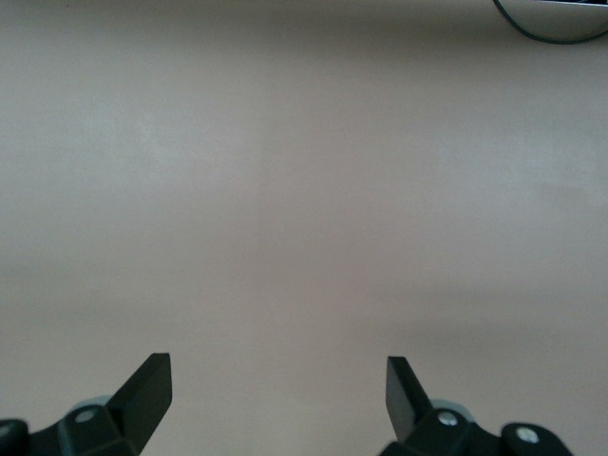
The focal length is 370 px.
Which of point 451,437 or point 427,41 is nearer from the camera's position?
point 451,437

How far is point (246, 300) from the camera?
2.045 feet

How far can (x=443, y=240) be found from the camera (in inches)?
24.19

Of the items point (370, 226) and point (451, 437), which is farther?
point (370, 226)

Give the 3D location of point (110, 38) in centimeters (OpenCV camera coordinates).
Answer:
(-31.8, -31.0, 59.0)

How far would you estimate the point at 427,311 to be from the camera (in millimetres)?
624

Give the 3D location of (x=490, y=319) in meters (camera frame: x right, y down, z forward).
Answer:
(0.315, 0.154, 0.625)

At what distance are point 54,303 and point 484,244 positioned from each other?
2.421ft

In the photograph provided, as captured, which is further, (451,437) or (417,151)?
(417,151)

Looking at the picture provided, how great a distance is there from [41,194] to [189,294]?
0.30m

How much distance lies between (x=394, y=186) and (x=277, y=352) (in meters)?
0.34

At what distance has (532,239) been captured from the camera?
2.015ft

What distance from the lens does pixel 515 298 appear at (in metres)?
0.62

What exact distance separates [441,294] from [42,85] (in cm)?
74.8

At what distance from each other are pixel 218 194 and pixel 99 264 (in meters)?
0.24

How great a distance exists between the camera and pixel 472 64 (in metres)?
0.59

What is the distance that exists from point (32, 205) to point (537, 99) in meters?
0.85

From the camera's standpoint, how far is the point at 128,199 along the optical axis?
2.004ft

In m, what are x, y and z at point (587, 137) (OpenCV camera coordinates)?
(0.463, -0.152, 0.600)

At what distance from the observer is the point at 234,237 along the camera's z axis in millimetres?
614

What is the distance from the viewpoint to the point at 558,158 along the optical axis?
0.60m
